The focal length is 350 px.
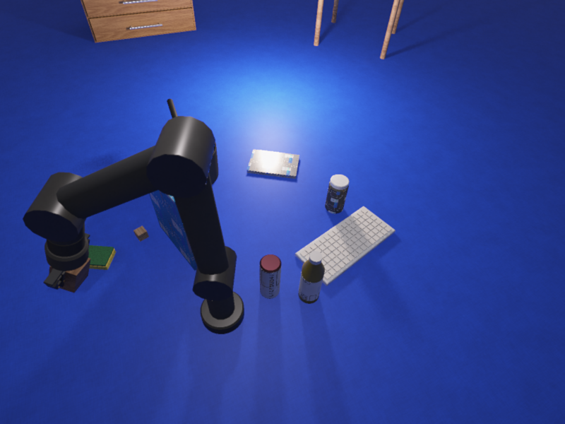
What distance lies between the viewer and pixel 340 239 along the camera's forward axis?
1049 mm

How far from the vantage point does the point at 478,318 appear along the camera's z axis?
0.915 m

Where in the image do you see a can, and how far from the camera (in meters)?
(270, 275), 0.840 meters

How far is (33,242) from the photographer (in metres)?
1.015

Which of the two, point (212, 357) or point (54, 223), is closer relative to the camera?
point (54, 223)

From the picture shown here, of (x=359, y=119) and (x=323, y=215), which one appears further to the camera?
(x=359, y=119)

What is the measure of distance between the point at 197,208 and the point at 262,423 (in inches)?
19.35

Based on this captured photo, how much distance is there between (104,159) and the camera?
1.271m

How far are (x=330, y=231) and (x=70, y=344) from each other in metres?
0.734

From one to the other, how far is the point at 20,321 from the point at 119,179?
2.003 ft

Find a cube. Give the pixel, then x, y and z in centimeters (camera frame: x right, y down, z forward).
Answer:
(141, 233), at (-40.8, 6.2, 101.8)

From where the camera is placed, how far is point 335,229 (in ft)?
3.524

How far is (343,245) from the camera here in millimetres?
1034

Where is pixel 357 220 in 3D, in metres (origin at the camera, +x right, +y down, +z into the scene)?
(0.234, 0.025, 1.103)

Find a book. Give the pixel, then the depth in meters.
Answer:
(273, 164), 1.272 meters

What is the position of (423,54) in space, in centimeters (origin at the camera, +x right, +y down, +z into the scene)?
(79.3, -88.8, 198.1)

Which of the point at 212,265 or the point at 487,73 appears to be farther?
the point at 487,73

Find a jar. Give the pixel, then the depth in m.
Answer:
(337, 193), 1.067 m

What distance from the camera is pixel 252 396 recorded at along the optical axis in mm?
768

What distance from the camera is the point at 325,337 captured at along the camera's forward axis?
864mm

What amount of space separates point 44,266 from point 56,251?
1.325 feet
